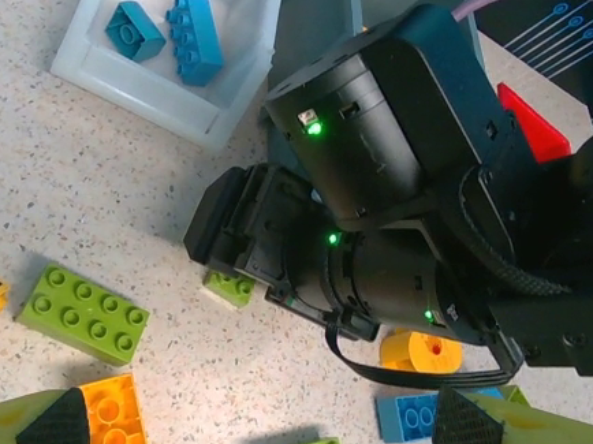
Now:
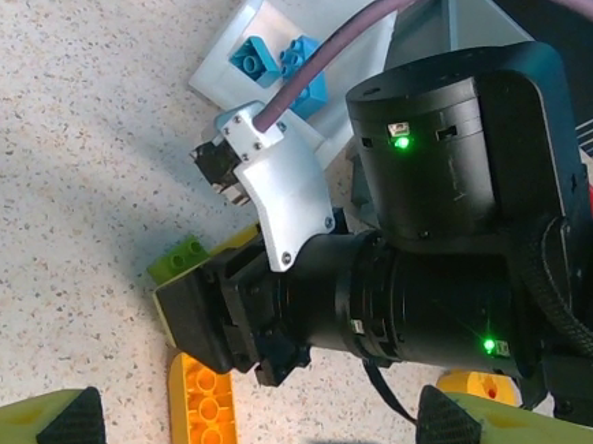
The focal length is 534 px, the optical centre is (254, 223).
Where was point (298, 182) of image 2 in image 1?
moved
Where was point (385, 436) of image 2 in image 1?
[328, 415]
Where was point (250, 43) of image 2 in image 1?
[122, 9]
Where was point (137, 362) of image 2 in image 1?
hidden
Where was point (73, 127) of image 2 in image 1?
out of view
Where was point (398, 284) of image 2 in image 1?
moved
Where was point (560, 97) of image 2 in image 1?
moved
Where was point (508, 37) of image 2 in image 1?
out of view
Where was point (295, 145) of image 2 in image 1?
moved
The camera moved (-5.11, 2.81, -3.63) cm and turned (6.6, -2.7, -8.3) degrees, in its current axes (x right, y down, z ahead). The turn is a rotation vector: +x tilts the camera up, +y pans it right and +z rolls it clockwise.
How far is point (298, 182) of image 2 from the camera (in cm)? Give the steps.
Match in image 1: it moved, so can't triangulate
Depth by eye ≈ 25.5 cm
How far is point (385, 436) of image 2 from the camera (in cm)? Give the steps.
Match in image 1: (328, 415)
Lens distortion: small
Corrected for the turn = (328, 415) rotated by (-6.6, 2.7, 8.3) degrees = (323, 500)
Parallax in y = 500 - 436 = 64 px
Pixels from centre = 500 - 223 = 277 px
Depth = (focal length · move down - pixels from centre · move ahead) / parallax = (534 · 2.81 - 277 · (-3.63)) / 64 = (1500.54 - (-1005.51)) / 64 = 2506.05 / 64 = 39.2 cm
